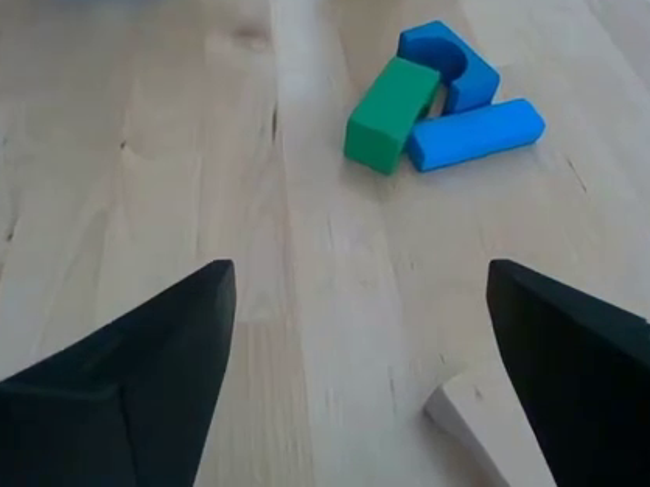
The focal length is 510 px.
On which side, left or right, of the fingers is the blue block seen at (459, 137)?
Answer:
right
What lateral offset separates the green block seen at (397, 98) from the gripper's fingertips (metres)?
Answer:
right 0.035 metres
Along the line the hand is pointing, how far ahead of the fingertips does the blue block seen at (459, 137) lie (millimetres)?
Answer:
around 175 millimetres
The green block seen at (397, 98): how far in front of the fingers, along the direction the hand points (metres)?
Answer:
around 0.179 metres
